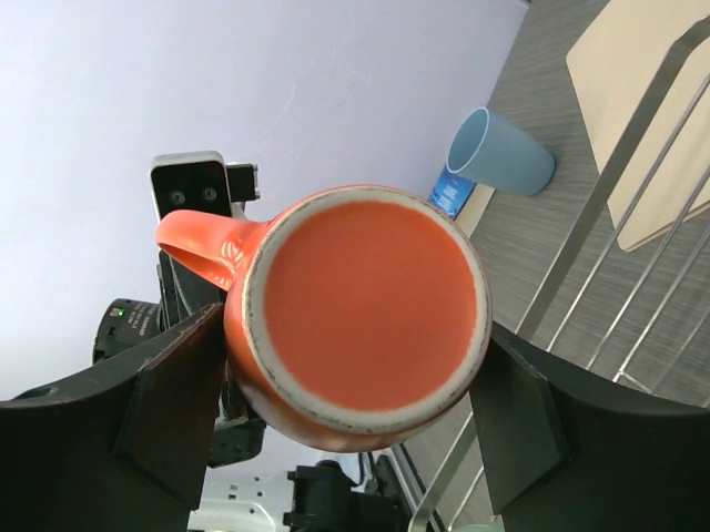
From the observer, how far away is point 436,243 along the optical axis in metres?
0.099

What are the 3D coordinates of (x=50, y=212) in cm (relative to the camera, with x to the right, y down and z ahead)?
(-45.9, -8.0, 64.4)

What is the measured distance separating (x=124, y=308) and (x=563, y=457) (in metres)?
0.290

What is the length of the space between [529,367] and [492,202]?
21.03 inches

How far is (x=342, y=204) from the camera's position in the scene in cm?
9.8

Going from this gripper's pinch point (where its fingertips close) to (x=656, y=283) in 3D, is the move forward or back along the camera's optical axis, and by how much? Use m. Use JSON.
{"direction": "forward", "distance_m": 0.183}

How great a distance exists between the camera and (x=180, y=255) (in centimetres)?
14.9

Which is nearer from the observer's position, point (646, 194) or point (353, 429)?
point (353, 429)

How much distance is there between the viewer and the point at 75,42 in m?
0.594

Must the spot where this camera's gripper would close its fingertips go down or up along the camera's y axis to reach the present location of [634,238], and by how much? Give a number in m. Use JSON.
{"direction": "up", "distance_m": 0.040}

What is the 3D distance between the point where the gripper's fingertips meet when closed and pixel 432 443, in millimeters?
449

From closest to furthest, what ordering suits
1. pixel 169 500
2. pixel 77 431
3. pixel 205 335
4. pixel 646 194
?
pixel 77 431 → pixel 169 500 → pixel 205 335 → pixel 646 194

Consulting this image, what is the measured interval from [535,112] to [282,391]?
22.95 inches

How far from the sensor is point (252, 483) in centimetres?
48.7

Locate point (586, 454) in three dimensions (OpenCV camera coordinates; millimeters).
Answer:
(35, 29, 65)

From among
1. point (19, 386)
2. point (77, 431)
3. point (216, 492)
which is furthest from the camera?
point (19, 386)

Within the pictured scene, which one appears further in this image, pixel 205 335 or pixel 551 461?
pixel 205 335

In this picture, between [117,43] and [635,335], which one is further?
[117,43]

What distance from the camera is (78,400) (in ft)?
0.209

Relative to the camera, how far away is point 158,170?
24.2 cm

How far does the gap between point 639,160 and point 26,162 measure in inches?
30.23

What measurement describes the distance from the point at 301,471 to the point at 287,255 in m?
0.481

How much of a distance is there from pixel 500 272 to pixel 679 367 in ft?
0.780

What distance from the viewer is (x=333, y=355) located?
0.305 ft

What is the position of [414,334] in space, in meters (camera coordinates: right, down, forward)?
(0.013, 0.015, 0.096)

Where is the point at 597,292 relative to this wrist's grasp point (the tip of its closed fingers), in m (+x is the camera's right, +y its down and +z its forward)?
(0.216, 0.006, 0.232)

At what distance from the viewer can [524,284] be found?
1.560 ft
